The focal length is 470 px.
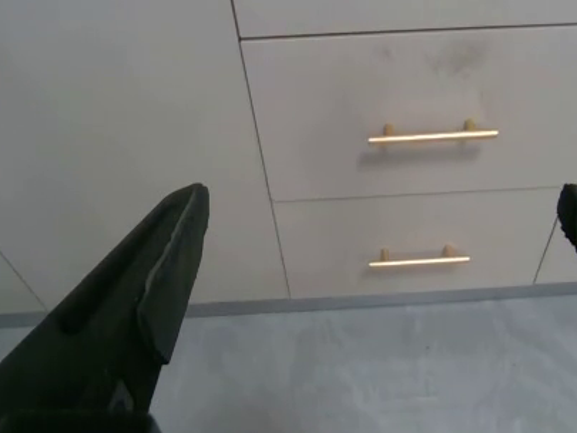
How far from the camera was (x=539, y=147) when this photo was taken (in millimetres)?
545

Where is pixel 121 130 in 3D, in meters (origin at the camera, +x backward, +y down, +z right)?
(-0.535, -0.095, -0.179)

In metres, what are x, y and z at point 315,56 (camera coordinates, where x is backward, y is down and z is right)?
(-0.468, -0.162, 0.028)

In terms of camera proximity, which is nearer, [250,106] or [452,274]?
[250,106]

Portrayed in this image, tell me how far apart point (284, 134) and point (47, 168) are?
27.4cm

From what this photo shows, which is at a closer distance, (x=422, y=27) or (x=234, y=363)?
(x=422, y=27)

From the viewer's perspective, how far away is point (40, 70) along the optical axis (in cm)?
48.6

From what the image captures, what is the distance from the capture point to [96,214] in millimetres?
623

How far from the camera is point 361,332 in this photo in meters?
0.743

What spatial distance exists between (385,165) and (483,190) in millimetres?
146

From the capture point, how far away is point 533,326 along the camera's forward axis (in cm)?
71.2

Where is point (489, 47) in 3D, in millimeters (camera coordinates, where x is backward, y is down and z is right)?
(-455, -176, 208)

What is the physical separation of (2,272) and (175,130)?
1.177 feet

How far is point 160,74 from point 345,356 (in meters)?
0.495

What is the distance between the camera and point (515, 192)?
599 millimetres

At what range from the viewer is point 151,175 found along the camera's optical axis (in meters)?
0.580

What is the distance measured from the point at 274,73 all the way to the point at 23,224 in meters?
0.384

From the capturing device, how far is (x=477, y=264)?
2.357ft

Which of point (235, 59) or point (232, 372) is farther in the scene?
point (232, 372)

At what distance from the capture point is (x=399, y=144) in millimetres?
545

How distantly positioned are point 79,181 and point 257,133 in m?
0.222
